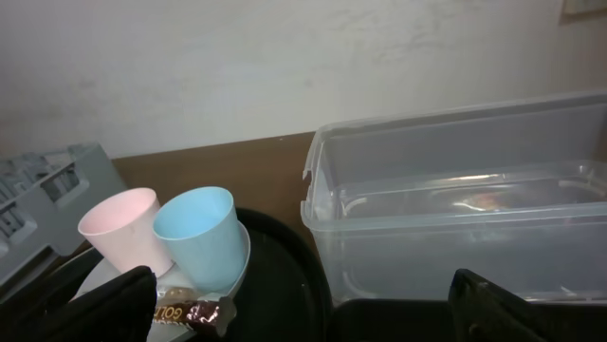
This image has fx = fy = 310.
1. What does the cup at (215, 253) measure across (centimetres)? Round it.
6
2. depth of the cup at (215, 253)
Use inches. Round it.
10
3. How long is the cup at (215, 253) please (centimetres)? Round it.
10
